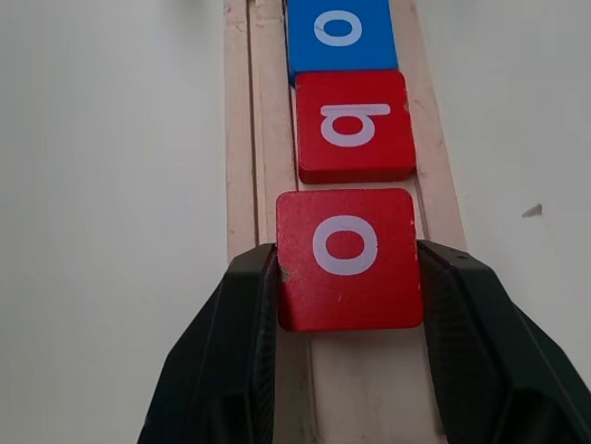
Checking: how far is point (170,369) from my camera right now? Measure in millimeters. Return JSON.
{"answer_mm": 63}
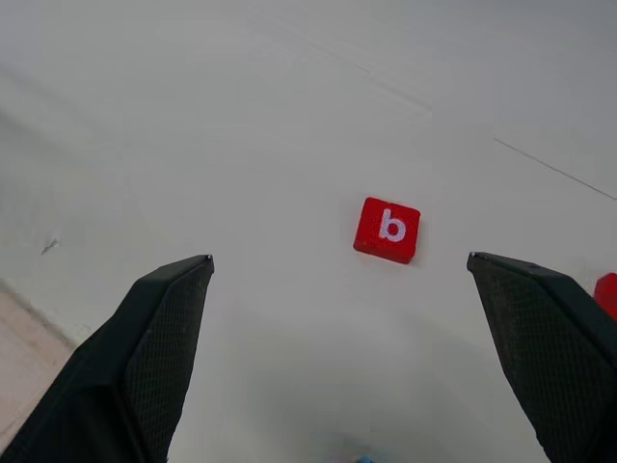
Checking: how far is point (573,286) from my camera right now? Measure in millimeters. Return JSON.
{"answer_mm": 73}
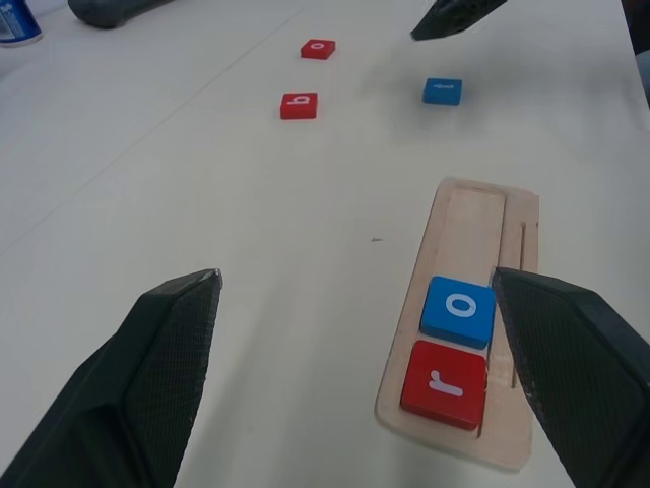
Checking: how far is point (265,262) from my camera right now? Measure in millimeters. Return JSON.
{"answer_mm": 221}
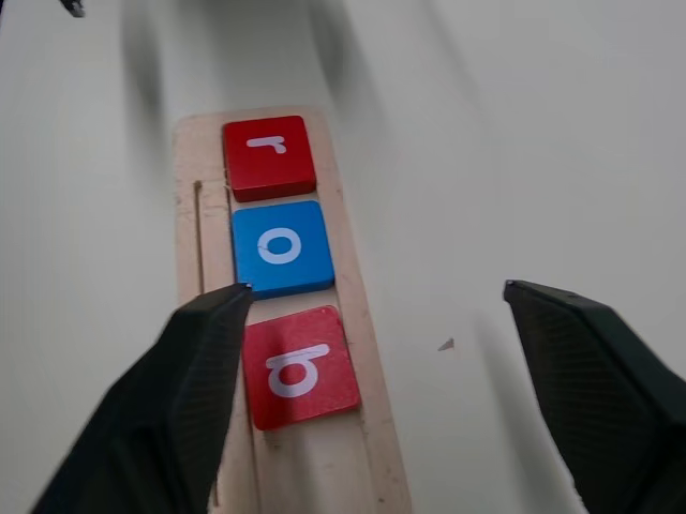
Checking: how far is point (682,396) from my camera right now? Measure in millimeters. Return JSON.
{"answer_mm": 60}
